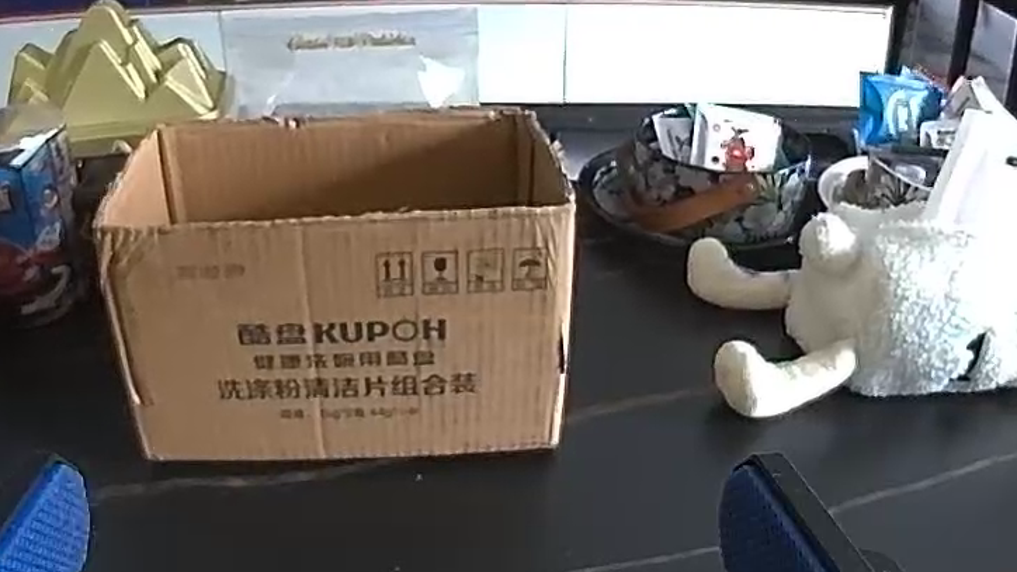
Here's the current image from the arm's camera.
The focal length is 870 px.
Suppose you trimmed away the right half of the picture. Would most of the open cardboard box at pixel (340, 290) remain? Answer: yes
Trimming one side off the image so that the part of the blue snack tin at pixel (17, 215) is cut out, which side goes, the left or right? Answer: left
